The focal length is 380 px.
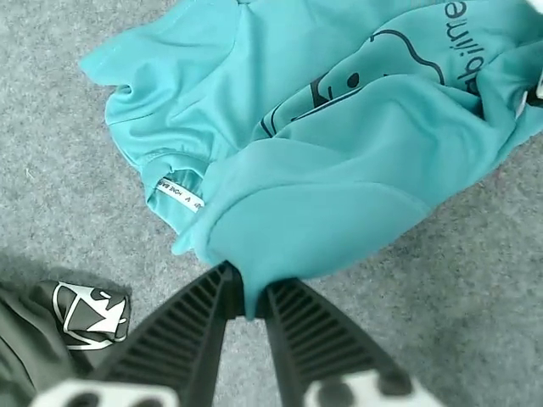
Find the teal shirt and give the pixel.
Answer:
(340, 153)

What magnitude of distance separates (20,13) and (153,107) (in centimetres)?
17.0

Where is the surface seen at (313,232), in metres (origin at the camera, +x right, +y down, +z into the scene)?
(0.015, 0.010, 0.133)

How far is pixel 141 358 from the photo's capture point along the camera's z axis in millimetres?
85

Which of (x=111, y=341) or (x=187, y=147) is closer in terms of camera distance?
(x=187, y=147)

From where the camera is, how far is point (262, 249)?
0.128 metres

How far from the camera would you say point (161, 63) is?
0.860 ft

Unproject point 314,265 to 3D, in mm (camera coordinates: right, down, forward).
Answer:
(15, 21, 132)

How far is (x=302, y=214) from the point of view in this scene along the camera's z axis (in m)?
0.134

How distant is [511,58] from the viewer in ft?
0.734

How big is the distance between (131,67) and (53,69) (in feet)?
0.329

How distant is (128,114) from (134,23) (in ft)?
0.295

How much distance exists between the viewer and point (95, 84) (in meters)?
0.310

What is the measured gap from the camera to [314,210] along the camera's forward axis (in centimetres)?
13.5

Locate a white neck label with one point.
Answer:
(178, 188)

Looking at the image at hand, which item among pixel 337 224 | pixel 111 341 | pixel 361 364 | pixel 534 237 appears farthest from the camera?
pixel 111 341

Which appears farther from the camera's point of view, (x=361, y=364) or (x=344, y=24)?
(x=344, y=24)

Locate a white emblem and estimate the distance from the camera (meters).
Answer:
[85, 316], 0.281 meters

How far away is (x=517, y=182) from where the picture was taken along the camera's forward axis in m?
0.263

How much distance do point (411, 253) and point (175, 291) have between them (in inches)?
6.99
